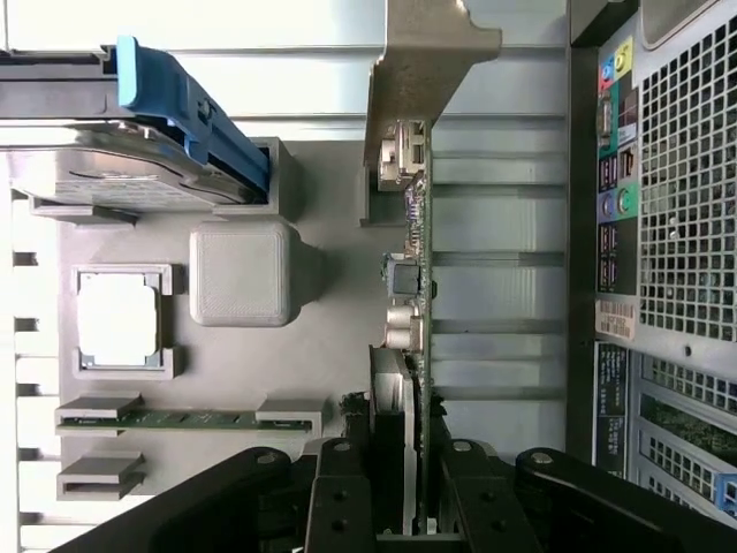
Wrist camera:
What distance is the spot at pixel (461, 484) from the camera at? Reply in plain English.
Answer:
The camera is 3.5 in from the spot at pixel (461, 484).
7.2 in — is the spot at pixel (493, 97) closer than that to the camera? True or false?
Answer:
false
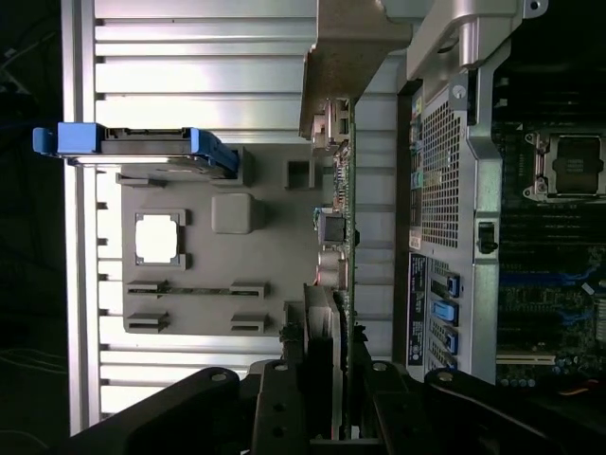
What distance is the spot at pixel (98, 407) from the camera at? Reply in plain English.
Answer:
The camera is 16.7 in from the spot at pixel (98, 407).
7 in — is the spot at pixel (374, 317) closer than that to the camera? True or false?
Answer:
false
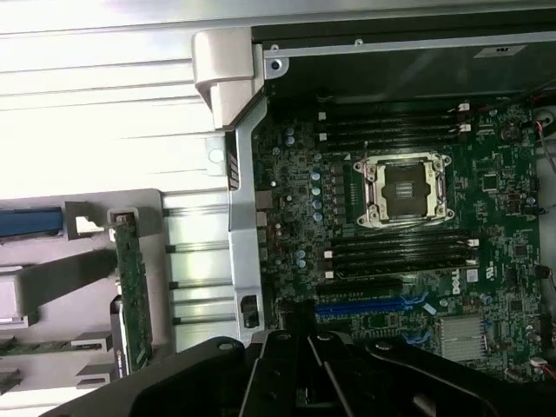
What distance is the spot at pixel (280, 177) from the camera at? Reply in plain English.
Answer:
The camera is 13.8 in from the spot at pixel (280, 177).
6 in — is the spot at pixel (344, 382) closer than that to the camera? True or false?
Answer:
true
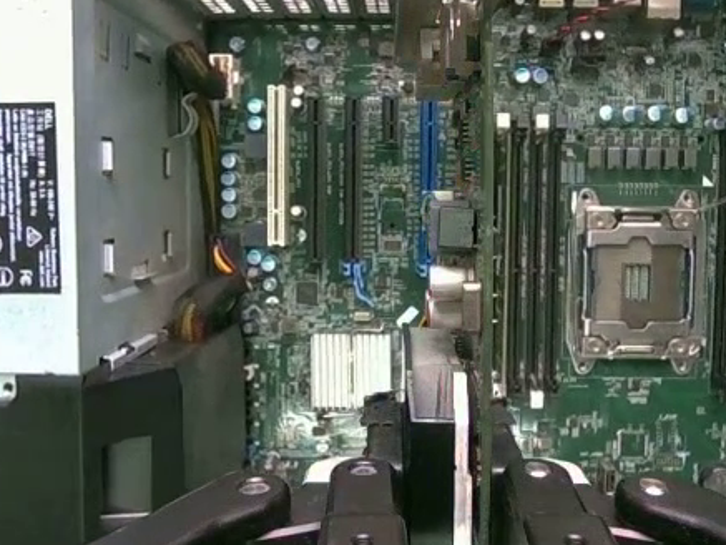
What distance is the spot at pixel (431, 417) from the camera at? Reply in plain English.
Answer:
The camera is 4.8 in from the spot at pixel (431, 417).
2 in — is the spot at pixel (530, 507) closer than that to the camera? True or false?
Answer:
false
